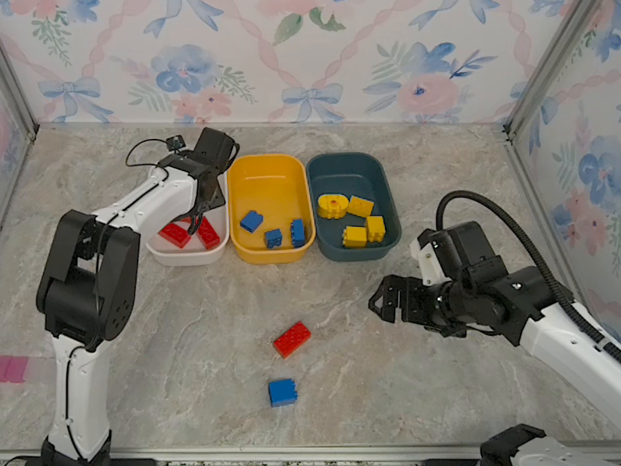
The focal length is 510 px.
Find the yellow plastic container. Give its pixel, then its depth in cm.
(271, 209), 106.7 cm
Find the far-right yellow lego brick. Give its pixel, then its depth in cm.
(375, 224), 102.0 cm
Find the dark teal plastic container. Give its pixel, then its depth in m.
(365, 176), 1.109 m
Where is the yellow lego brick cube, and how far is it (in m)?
(353, 236), 1.010 m
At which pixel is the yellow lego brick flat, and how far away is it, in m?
(363, 207), 1.059 m
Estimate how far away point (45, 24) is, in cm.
105.4
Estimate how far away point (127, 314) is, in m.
0.58
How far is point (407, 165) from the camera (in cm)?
116.2
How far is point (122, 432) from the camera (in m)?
0.81
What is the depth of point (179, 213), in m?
0.70
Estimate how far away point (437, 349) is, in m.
0.89
